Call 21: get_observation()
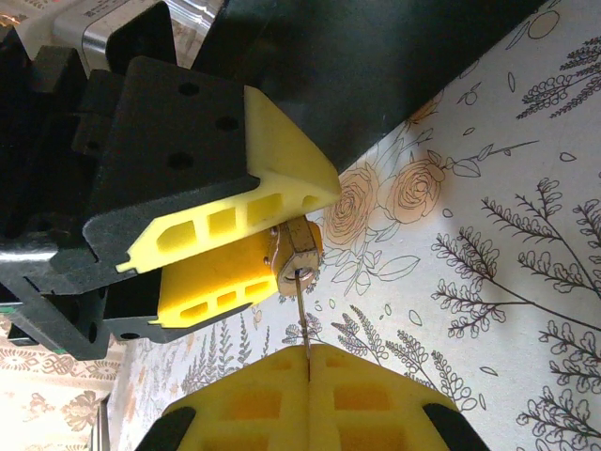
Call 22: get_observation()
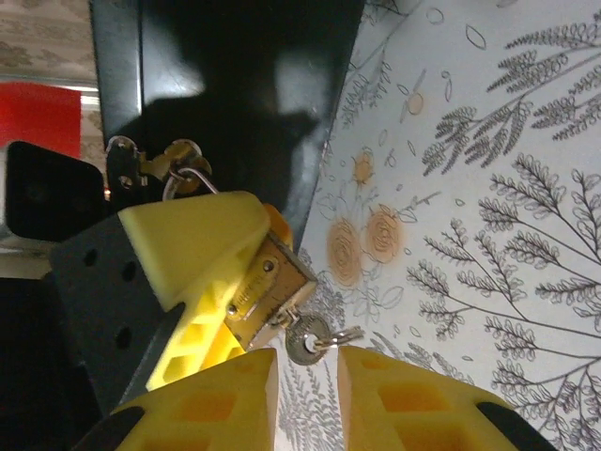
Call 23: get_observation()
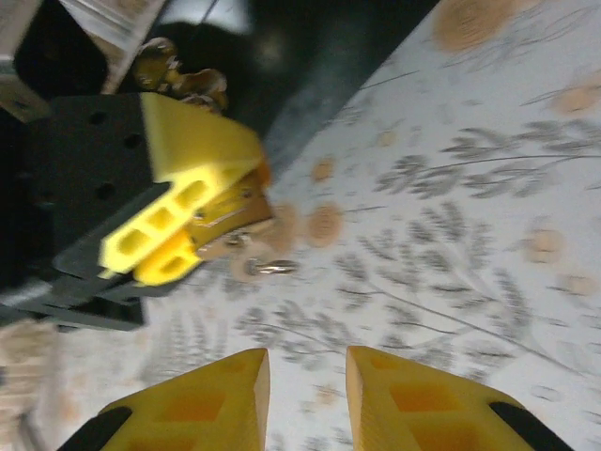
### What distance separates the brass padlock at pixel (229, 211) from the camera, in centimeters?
12.0 cm.

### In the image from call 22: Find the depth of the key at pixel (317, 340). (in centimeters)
10.2 cm.

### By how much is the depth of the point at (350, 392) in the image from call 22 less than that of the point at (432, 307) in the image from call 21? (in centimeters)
4.7 cm.

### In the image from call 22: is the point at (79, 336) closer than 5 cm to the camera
No.

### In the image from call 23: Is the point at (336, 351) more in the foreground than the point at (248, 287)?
Yes.

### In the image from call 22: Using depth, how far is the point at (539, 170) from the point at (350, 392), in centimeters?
9.0 cm.

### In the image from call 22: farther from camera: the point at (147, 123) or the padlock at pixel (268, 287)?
The point at (147, 123).

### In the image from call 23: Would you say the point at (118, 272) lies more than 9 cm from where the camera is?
Yes.

